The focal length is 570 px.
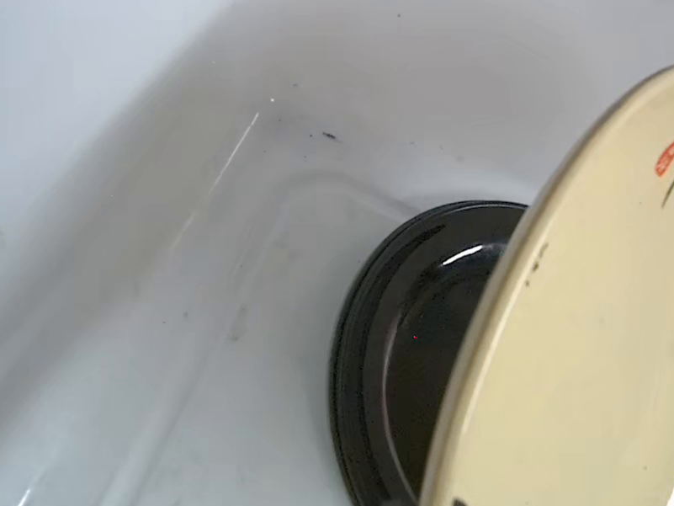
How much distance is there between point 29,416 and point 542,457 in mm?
148

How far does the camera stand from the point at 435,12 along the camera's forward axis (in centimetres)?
20.3

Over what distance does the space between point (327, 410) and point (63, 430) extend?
8.6 cm

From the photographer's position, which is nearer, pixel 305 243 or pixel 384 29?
pixel 384 29

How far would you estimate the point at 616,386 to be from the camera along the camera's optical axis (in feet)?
0.475

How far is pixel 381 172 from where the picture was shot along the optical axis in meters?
0.264

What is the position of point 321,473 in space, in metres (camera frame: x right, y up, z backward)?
(-0.004, -0.074, -0.218)

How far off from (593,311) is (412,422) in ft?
0.335

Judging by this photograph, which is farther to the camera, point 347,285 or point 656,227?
point 347,285

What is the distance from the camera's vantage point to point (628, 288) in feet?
0.444

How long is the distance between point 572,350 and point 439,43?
0.133 meters

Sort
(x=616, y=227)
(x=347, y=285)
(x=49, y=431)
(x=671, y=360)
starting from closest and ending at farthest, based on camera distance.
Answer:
(x=616, y=227), (x=671, y=360), (x=49, y=431), (x=347, y=285)

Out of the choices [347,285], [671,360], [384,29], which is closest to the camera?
[671,360]

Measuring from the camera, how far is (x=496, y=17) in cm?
19.4

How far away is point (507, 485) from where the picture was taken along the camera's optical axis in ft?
0.391

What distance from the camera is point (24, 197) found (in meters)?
0.131

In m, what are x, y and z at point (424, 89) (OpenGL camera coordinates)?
(0.039, 0.066, -0.238)

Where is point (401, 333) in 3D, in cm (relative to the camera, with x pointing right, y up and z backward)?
(2.6, -2.8, -22.2)

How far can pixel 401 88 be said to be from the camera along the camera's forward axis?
0.792ft

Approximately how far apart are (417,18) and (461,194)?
0.288ft

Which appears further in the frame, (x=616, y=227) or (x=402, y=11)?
(x=402, y=11)

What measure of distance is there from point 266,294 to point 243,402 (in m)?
0.039

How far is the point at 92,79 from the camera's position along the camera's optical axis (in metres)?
0.134
